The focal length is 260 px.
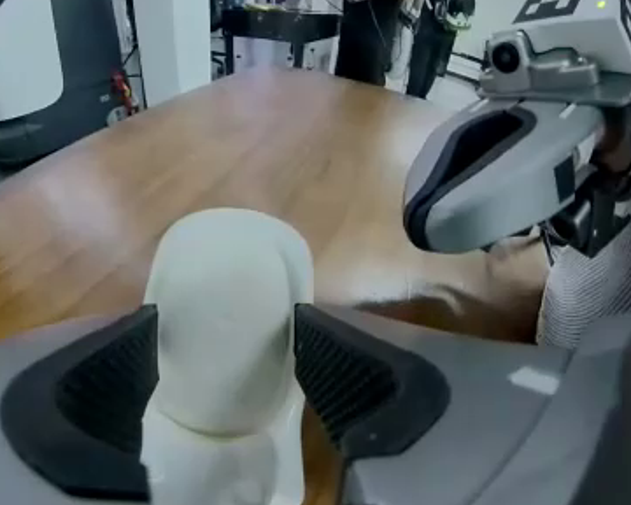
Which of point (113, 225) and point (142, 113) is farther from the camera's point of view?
point (142, 113)

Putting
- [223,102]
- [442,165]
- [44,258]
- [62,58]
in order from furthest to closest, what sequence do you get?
[62,58] → [223,102] → [44,258] → [442,165]

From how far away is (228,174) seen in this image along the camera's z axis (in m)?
0.267

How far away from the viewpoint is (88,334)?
0.058 metres

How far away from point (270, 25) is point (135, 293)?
1.371 meters

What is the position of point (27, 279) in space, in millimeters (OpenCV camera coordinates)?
(-217, 39, 133)

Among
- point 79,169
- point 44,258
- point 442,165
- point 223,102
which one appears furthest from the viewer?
point 223,102

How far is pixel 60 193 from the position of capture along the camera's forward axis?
0.186 meters

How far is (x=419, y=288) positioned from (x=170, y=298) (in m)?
0.198

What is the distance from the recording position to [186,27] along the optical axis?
63.9cm

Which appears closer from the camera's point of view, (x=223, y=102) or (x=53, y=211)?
(x=53, y=211)

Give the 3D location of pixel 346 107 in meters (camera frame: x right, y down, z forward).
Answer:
(0.070, -0.262, 0.455)

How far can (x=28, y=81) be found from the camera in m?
0.450

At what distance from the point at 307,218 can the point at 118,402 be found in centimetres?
21.1

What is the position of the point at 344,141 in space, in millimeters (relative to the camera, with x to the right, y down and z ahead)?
(47, -156, 366)

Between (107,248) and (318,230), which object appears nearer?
(107,248)

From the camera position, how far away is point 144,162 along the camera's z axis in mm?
247

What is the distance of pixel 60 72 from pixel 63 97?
0.350ft

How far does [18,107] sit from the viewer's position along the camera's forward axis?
477 millimetres

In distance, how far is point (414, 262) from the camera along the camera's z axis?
25.0 centimetres

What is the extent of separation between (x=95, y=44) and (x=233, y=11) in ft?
2.398

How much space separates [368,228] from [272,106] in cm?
29.4

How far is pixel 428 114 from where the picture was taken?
0.515 m
